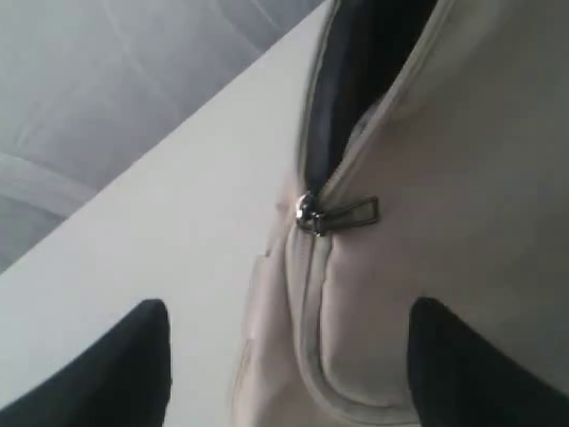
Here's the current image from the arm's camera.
Tell me the distance from the viewpoint to the spot at 130,33. Use centimetres. Number only.
53.8

Distance from the spot at 300,52 to the spot at 242,116? Use centimetres. Number only.
8.6

Could you estimate how far the spot at 242,116 is from the camera? Use centimetres. Number only.
52.9

Roughly how far is the spot at 129,71 from the spot at 70,124 in the actual scene? Use centimetres. Number only.
9.5

Can you estimate how far the spot at 264,134 is from the spot at 130,33? Use centimetres. Number only.
18.1

Which of the spot at 300,52 and the spot at 70,124 is the camera farther from?
spot at 70,124

the depth at the spot at 155,265? Use centimetres. Number only.
51.3

Could you estimate how far the spot at 264,134 is from the camera? Use centimetres. Number only.
50.3

